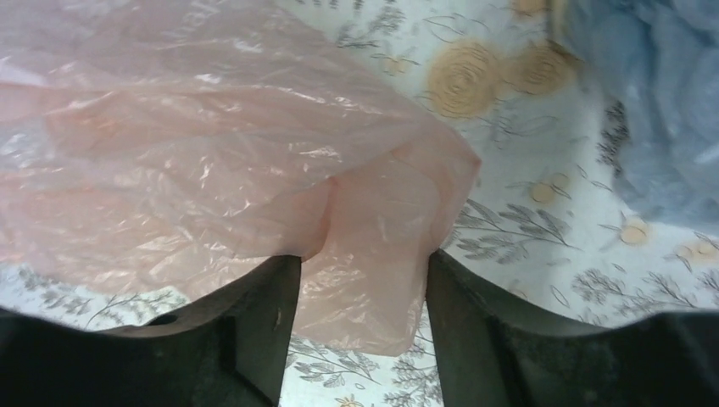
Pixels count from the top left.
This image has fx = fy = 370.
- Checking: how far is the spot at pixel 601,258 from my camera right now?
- around 0.190 m
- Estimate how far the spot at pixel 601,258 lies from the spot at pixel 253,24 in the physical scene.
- around 0.251 m
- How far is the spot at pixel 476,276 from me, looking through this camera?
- around 0.107 m
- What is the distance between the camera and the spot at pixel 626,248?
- around 0.186 m
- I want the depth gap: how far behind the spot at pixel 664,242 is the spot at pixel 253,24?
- around 0.060 m
